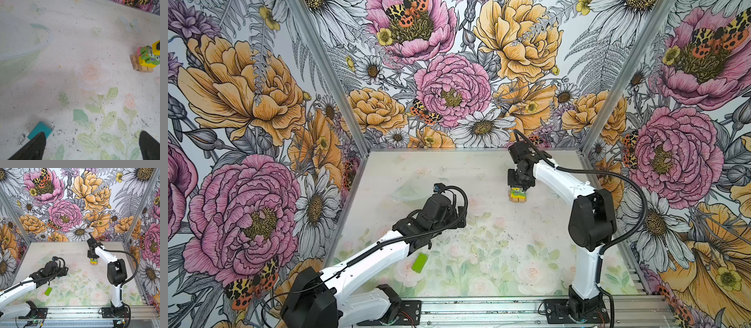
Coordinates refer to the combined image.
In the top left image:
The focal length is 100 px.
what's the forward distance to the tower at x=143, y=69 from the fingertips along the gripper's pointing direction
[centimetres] 25.0 cm
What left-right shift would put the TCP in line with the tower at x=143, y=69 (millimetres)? 176 mm right
